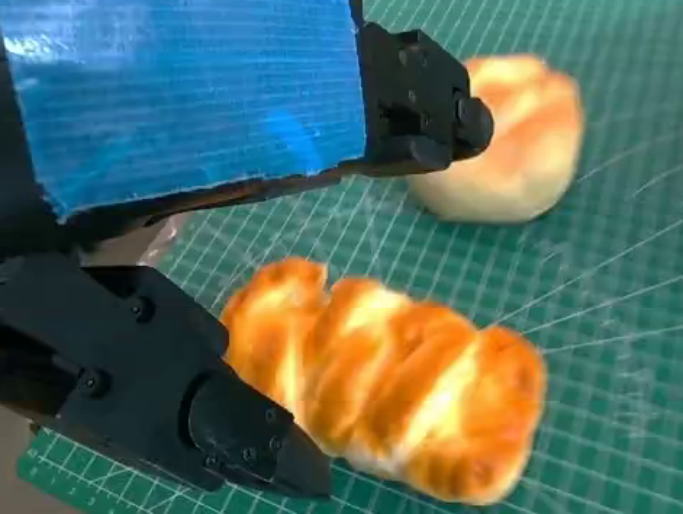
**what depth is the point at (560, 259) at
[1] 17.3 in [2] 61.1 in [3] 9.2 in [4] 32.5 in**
3

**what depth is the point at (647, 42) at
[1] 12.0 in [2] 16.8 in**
1

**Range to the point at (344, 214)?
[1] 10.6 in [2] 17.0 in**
1

